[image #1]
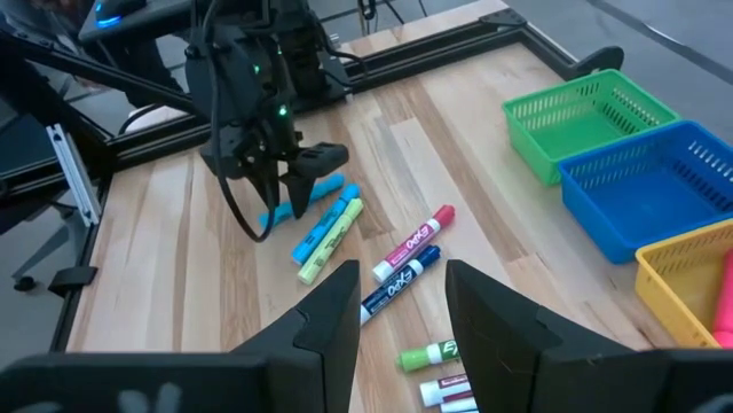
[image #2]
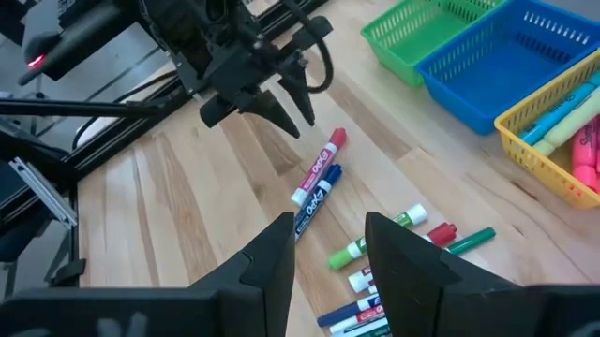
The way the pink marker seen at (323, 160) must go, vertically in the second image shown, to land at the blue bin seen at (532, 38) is up.
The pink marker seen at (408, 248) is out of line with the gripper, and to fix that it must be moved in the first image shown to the left.
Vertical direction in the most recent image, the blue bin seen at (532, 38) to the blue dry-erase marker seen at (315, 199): down.
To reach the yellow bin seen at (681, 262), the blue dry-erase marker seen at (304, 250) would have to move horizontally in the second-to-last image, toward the right.
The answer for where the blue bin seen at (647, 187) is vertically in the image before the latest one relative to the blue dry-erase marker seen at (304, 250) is up.
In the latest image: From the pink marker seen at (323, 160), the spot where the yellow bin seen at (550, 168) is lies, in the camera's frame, 191 mm right, 11 mm down and 133 mm back.
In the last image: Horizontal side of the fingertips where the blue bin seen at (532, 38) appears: right
